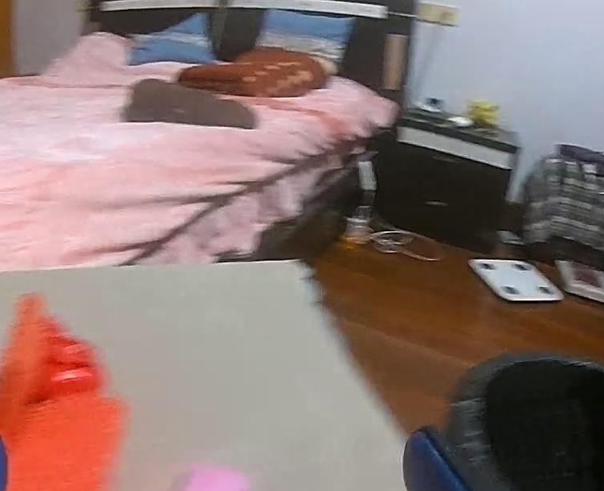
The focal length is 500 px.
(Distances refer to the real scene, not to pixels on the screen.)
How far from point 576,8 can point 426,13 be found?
28.13 inches

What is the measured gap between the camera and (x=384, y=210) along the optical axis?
6.715 ft

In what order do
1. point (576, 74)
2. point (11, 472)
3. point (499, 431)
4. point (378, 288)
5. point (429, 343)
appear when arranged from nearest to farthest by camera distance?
point (11, 472) → point (499, 431) → point (429, 343) → point (378, 288) → point (576, 74)

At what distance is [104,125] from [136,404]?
847 mm

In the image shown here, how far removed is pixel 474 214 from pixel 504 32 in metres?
0.853

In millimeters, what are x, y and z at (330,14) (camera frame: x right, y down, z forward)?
(172, -1078, 2131)

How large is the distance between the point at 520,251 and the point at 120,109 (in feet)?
5.470

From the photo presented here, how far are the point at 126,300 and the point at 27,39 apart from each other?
343.2 centimetres

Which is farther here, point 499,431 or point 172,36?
point 172,36

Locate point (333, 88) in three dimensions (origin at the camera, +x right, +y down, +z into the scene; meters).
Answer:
(0.147, -0.642, 1.963)

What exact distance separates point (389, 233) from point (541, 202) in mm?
672

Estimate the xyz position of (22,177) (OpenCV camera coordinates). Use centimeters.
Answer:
(-41.9, -11.2, 66.1)

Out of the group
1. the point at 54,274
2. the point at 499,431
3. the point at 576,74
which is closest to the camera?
the point at 499,431

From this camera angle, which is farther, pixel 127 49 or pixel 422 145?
pixel 127 49

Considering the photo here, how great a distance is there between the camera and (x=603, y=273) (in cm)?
185.1

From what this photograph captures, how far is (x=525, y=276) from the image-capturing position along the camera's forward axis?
70.09 inches

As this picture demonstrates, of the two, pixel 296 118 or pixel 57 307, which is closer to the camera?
pixel 57 307

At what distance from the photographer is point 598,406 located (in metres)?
0.417

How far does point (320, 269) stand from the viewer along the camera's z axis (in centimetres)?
164.3

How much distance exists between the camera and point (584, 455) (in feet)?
1.336

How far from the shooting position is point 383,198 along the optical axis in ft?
6.666

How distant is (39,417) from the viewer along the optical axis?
242 mm

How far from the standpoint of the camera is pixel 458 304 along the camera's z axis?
155.0 centimetres
